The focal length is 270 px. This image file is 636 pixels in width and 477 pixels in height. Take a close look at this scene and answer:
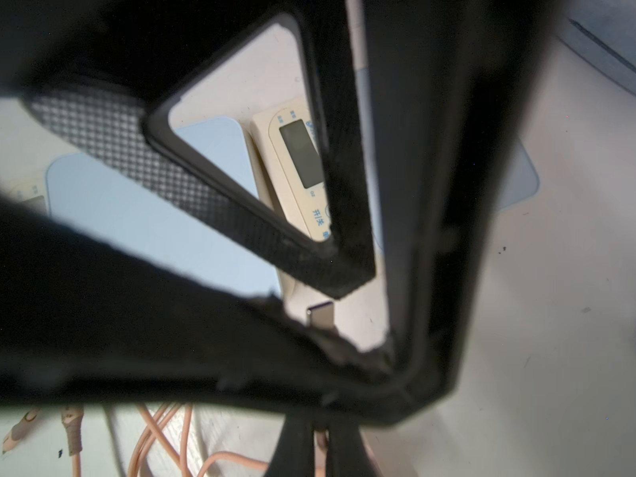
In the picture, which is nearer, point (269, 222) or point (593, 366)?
point (269, 222)

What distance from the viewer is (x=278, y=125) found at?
0.19 metres

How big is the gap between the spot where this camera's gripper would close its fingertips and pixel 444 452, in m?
0.15

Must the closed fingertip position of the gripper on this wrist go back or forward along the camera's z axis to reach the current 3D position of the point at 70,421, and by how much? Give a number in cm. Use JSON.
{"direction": "forward", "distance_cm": 7.6}

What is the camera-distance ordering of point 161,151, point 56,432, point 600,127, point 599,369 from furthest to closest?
point 600,127 > point 599,369 > point 56,432 > point 161,151

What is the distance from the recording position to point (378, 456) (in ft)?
0.60

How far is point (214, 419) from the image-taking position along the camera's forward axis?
18.0cm

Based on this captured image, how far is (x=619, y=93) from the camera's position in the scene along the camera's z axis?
0.24 m

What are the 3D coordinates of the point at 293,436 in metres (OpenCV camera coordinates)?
(-0.006, 0.046, 0.067)

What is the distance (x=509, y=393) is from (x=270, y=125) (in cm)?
24.9

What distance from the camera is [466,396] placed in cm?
19.3

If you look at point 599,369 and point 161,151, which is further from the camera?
point 599,369

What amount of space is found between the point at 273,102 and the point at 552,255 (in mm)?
249

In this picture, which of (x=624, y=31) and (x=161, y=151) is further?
(x=624, y=31)

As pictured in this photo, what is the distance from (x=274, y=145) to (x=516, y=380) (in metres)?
0.24

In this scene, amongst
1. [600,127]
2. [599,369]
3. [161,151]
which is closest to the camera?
[161,151]

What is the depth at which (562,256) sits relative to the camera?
21.3 centimetres

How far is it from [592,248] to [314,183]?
0.758ft

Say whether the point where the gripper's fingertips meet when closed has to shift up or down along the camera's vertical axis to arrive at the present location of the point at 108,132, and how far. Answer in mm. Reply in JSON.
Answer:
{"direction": "up", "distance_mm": 69}

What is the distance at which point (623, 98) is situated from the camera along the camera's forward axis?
0.780 feet

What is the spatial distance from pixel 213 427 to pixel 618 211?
35.2 centimetres

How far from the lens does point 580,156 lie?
0.745 feet

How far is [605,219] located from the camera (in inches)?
8.67

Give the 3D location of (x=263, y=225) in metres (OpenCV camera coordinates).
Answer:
(-0.013, -0.003, 0.065)

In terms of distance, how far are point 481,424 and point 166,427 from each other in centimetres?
21.8

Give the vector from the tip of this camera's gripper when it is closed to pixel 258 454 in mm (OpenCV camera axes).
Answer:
(-41, 85, 84)

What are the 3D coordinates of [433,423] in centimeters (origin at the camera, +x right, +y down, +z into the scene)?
(8.1, 12.1, 18.8)
